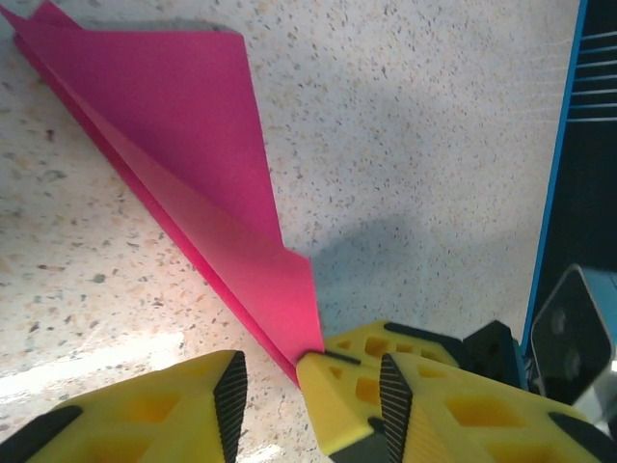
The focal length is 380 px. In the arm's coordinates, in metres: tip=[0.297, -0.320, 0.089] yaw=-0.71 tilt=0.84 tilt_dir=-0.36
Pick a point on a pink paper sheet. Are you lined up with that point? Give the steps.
Pink paper sheet: at (164, 100)
Where the gripper would land, going straight down: (169, 288)
Error right in the picture ~ 0.002 m
Error up in the picture ~ 0.070 m
Picture right, in the arm's axes = (cos(yaw), sin(yaw)) = (cos(-0.71), sin(-0.71)) = (0.758, -0.652)
Picture up, in the arm's axes = (-sin(yaw), cos(yaw)) = (0.652, 0.758)
Move = error right * picture right + error up * picture up = 0.002 * (0.758, -0.652) + 0.070 * (0.652, 0.758) = (0.047, 0.052) m
Target = tip + move = (0.297, -0.320) + (0.047, 0.052) = (0.344, -0.268) m
Length of the move = sqrt(0.047**2 + 0.052**2) = 0.070 m
Lined up (within 0.02 m)? 0.070 >= 0.02, so no
